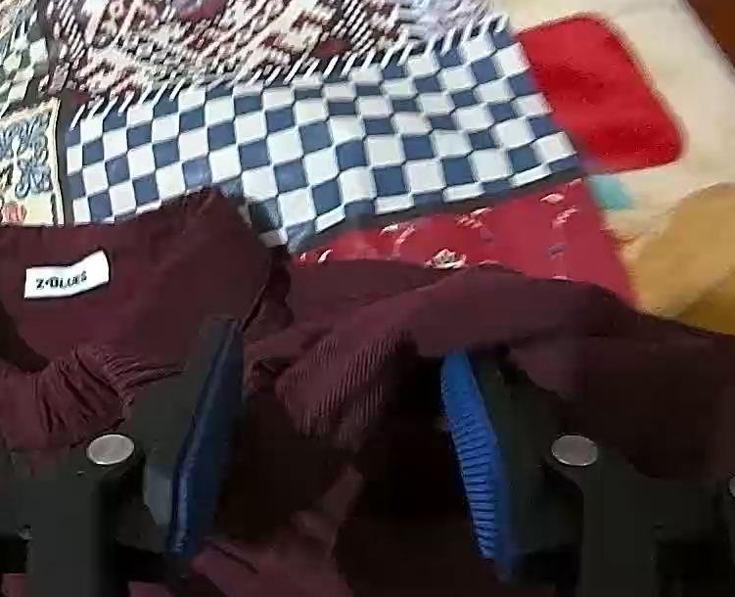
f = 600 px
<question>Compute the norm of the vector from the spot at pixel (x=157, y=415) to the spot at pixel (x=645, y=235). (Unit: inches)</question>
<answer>7.8in.</answer>
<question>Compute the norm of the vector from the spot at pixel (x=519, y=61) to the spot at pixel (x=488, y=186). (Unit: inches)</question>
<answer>3.2in.</answer>
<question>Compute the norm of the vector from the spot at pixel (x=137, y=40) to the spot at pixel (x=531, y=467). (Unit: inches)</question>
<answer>14.5in.</answer>
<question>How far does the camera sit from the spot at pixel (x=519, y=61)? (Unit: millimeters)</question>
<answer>289mm.</answer>
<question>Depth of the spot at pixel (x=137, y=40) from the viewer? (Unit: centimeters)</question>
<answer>34.6cm.</answer>
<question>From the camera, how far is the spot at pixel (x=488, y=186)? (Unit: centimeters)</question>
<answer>26.0cm.</answer>
